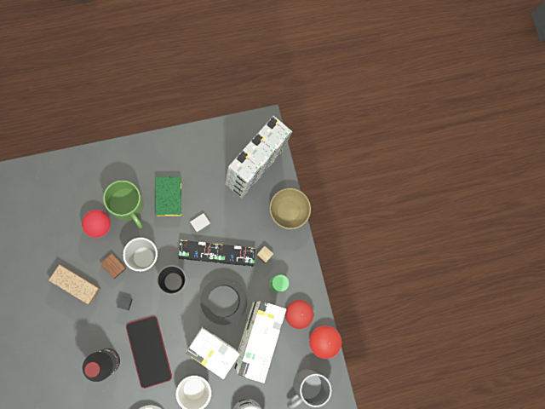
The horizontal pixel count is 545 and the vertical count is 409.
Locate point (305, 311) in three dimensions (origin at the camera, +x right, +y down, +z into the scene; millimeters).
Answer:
(78, 255, 1448)

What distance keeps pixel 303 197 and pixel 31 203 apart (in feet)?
2.193

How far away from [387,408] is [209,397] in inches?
49.44

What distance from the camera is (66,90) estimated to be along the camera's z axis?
2.475 meters

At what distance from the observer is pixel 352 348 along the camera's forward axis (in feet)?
7.973

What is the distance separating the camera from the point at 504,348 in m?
2.502

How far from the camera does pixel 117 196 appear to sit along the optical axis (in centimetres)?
150.2

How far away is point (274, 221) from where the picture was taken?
149.7cm

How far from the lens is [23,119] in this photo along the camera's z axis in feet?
7.989

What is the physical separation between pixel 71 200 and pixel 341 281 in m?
1.291

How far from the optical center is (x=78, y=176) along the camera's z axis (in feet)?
4.931

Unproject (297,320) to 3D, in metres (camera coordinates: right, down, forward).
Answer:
(0.060, 0.277, 1.444)

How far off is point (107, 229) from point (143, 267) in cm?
12.6

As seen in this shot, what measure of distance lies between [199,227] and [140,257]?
0.534ft

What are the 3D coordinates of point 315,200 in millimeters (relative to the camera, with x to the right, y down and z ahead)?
(179, -16, 2516)

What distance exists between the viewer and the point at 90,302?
1.431m

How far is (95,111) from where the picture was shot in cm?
247.5

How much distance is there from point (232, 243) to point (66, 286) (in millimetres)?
404
